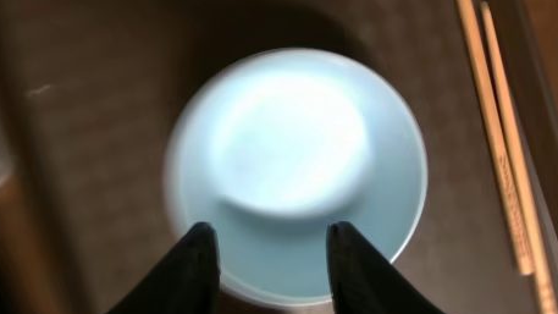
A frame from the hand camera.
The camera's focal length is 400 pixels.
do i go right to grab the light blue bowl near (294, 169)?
Yep.

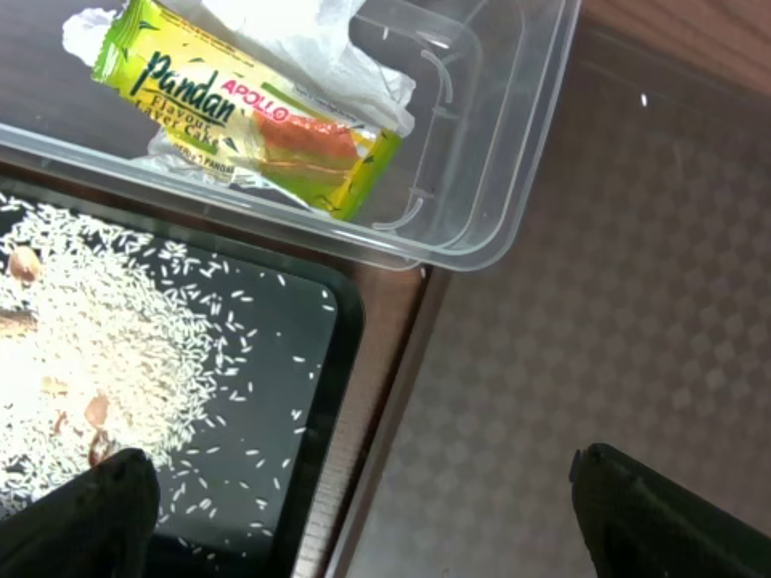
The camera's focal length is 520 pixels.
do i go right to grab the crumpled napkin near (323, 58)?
Nope.

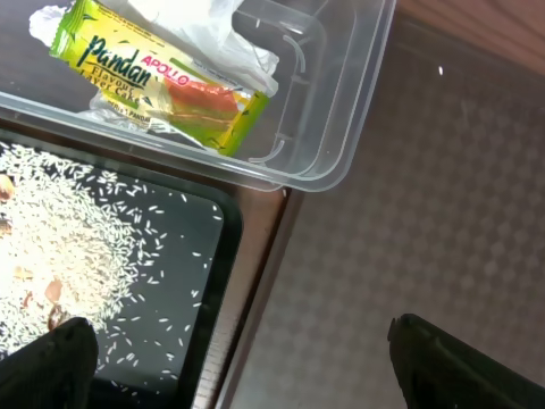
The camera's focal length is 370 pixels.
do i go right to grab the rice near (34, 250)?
Nope.

